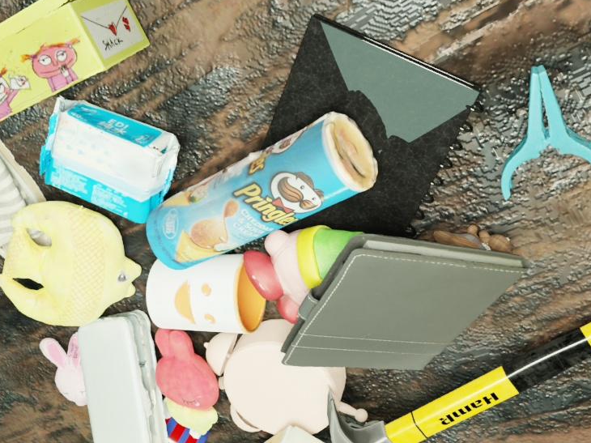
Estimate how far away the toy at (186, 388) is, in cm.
83.4
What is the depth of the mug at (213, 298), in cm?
79.0
